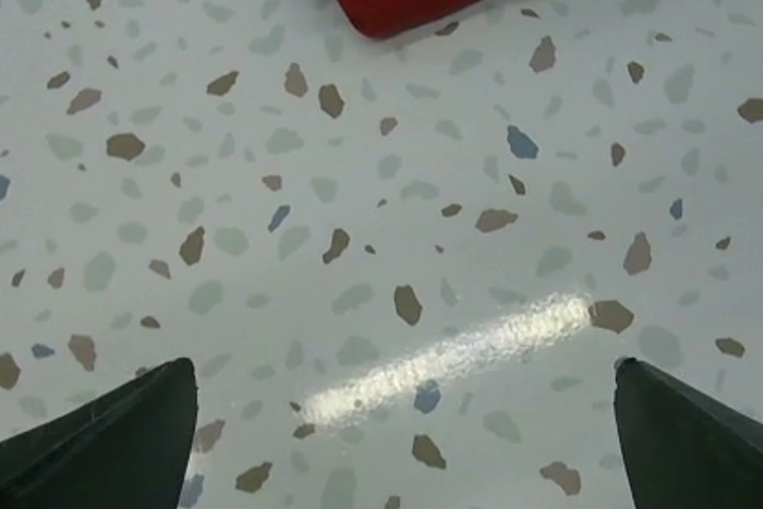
**Question:** Distance between end-effector fingertips and the cloth @ [382, 6]? Report lengths in centimetres. Roughly is fine.
**Answer:** The cloth @ [382, 6] is 28 cm away.

